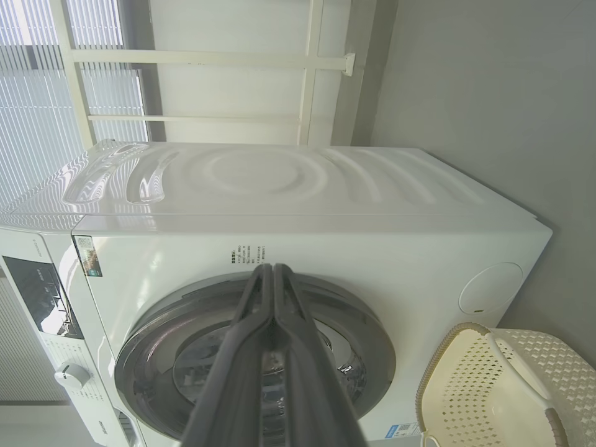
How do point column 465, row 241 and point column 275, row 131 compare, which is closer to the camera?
Point column 465, row 241
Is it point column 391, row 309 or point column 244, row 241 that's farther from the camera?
Point column 391, row 309
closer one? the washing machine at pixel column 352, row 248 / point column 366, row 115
The washing machine at pixel column 352, row 248
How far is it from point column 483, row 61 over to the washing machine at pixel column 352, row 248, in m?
Approximately 0.539 m
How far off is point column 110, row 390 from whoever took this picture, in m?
Approximately 0.523 m
